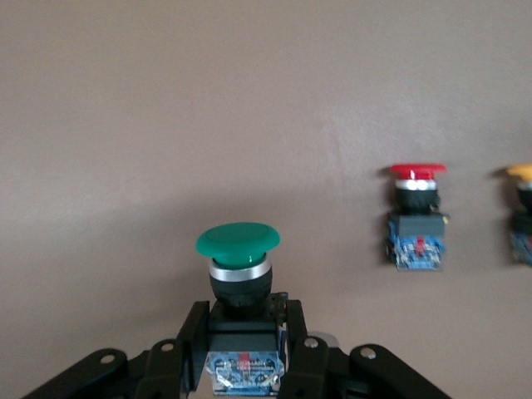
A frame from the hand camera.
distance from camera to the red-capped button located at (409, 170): 231 mm
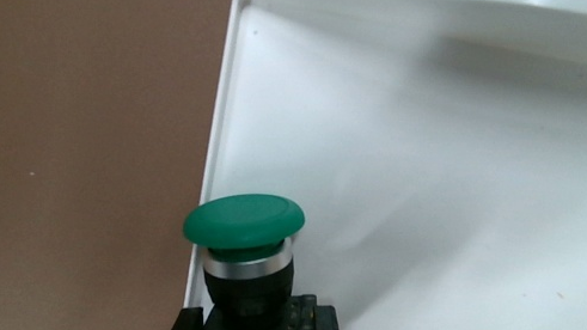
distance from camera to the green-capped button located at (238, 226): 137 mm
